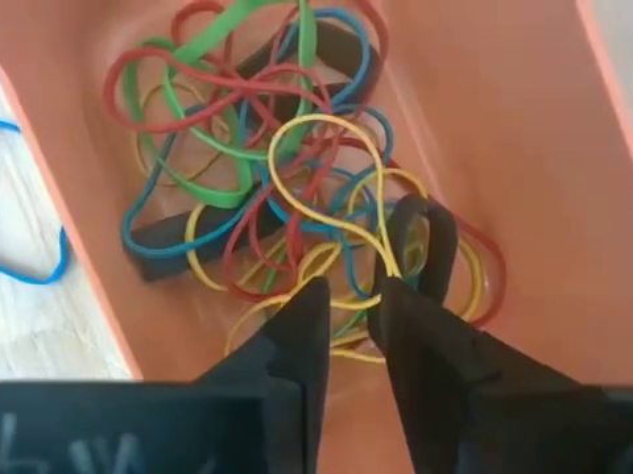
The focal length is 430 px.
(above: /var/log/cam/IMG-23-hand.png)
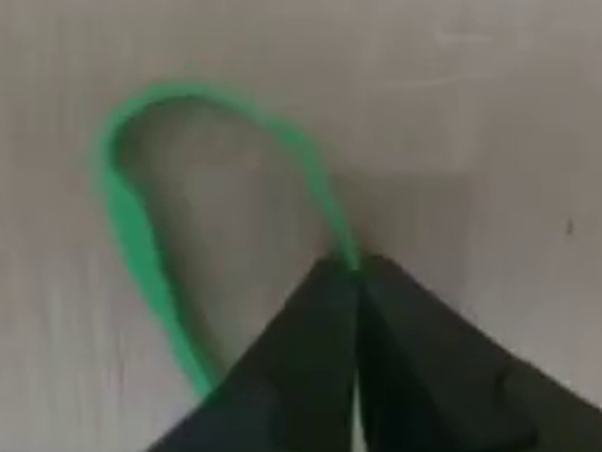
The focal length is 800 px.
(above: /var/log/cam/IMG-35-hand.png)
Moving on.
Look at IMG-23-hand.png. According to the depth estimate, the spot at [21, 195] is 6.6 inches from the camera.
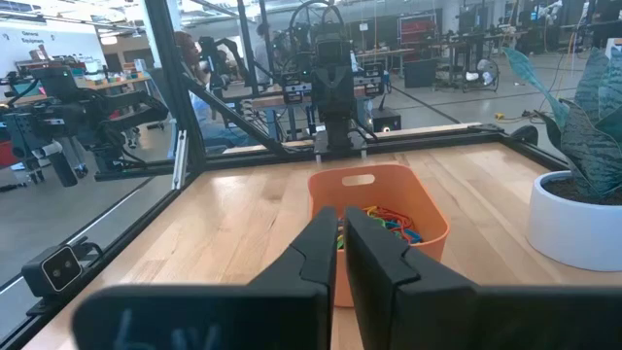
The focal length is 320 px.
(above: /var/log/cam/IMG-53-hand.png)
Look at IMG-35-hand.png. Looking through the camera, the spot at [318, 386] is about 2.9 inches away.
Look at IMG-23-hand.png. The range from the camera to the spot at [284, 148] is 5.5 inches.
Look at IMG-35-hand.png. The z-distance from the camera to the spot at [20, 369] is 4.2 inches.
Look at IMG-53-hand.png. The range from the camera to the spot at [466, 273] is 13.6 inches.
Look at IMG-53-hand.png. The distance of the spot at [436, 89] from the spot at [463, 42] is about 24.9 inches.
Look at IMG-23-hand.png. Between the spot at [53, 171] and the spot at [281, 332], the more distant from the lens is the spot at [53, 171].
